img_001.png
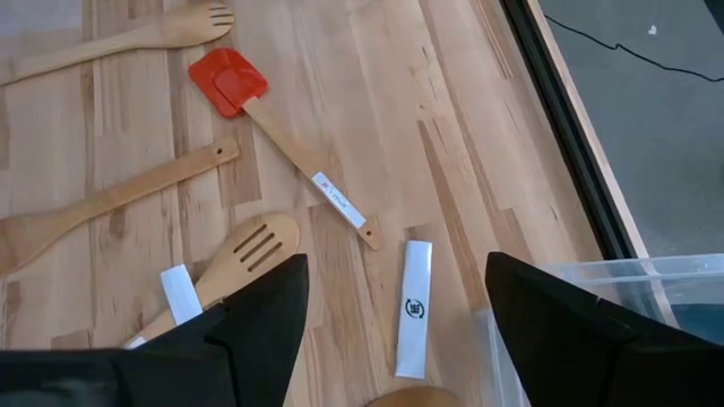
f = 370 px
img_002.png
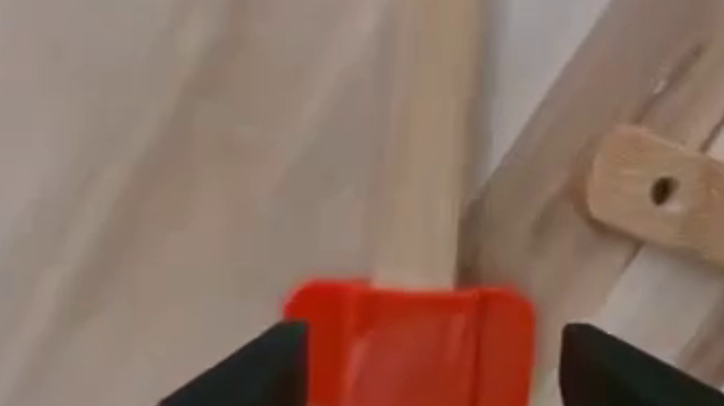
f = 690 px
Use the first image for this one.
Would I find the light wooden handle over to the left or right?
Left.
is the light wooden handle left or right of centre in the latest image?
Right.
